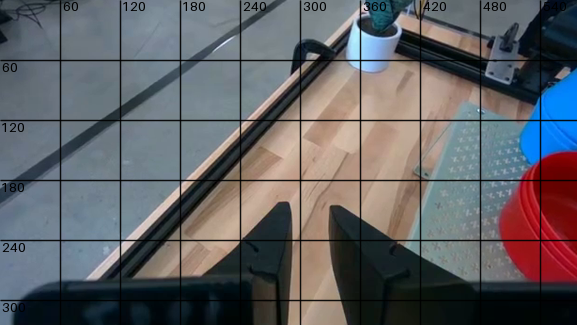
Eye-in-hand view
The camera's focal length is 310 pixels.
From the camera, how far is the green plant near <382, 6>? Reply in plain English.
The estimated depth of the green plant near <382, 6> from the camera is 53 cm.

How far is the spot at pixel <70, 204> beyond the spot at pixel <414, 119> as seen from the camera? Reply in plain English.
Taking the spot at pixel <414, 119> as the reference, the spot at pixel <70, 204> is farther away by 77 cm.

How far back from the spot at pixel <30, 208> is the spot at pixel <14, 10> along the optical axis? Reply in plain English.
The front-to-back separation from the spot at pixel <30, 208> back to the spot at pixel <14, 10> is 90 cm.

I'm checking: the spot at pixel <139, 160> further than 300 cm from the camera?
No

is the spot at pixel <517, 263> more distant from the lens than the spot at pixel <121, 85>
No

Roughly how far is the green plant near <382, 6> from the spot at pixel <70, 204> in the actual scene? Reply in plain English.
Taking depth into account, the green plant near <382, 6> and the spot at pixel <70, 204> are 144 cm apart.

